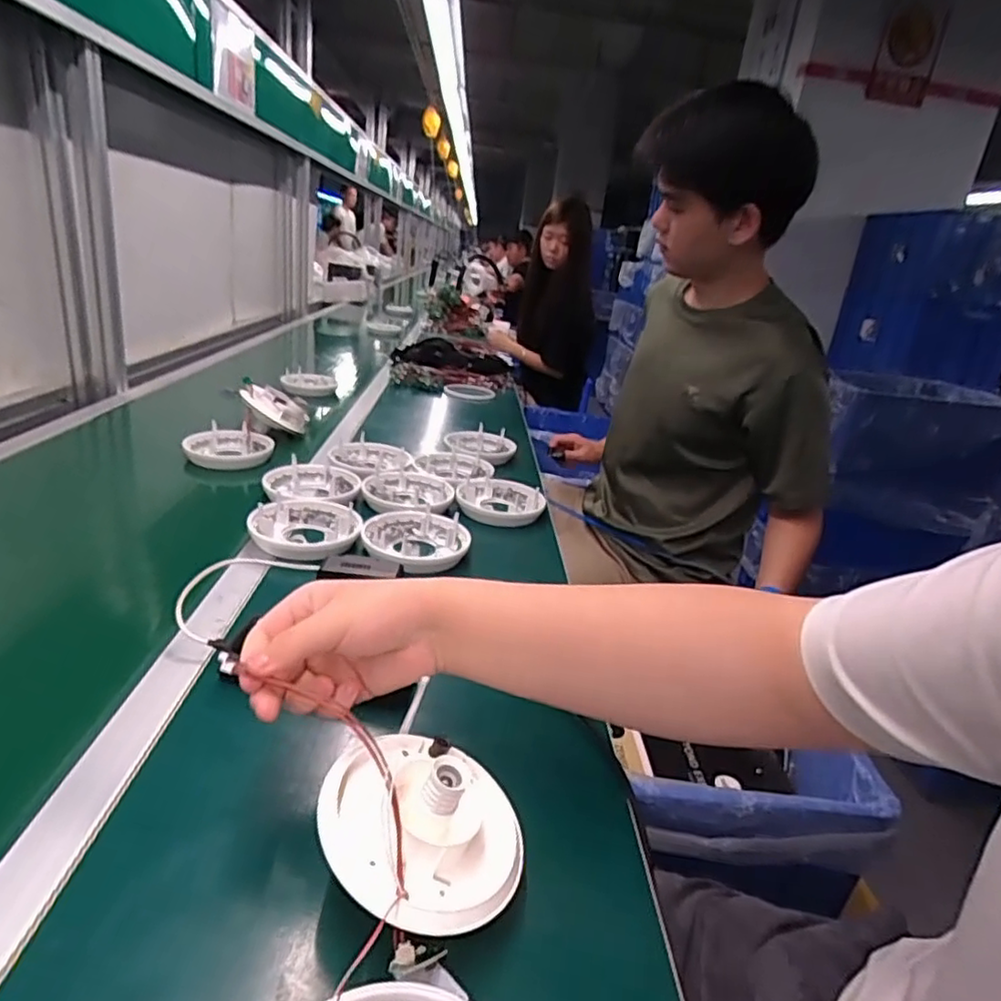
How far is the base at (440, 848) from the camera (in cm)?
37.5
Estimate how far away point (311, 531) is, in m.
0.77
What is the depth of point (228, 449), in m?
1.00
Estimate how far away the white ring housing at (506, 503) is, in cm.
95.3
